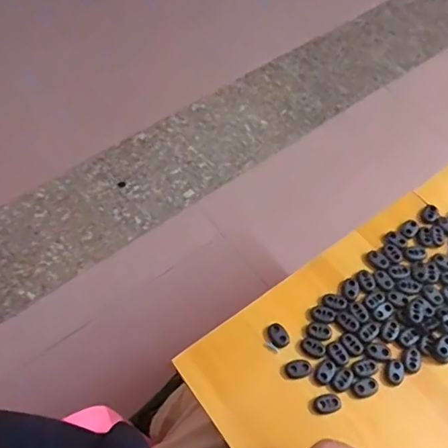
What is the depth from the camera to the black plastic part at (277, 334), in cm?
42.6
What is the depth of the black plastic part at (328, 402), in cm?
39.8
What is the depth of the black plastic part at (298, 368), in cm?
41.0
